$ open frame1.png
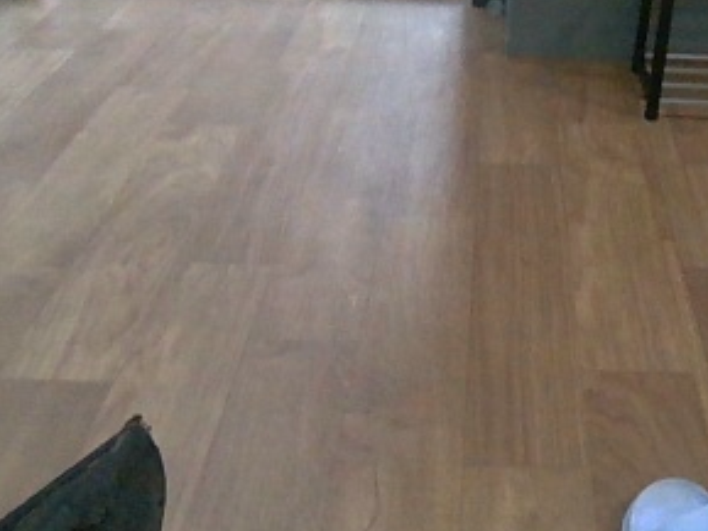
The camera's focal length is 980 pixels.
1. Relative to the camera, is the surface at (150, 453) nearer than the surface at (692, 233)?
yes
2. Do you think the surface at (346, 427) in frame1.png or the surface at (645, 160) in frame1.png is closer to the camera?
surface at (346, 427) in frame1.png
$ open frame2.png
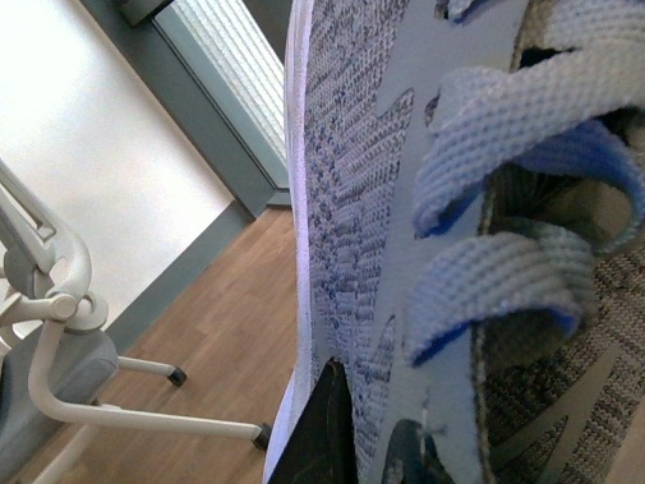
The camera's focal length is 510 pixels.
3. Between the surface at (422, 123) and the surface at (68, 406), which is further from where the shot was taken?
surface at (68, 406)
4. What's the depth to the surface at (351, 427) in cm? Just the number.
7.7
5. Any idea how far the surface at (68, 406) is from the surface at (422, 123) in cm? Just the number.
86.7
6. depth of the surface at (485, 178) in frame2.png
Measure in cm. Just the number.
6.1
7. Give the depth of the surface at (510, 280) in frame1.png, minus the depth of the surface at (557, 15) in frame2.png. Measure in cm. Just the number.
93.3
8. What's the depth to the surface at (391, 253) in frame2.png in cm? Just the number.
7.6
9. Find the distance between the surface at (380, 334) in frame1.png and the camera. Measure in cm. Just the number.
93.2
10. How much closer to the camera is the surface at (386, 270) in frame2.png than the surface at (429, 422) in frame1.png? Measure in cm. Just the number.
75.1
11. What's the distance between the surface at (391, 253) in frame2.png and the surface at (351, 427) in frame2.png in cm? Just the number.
2.7
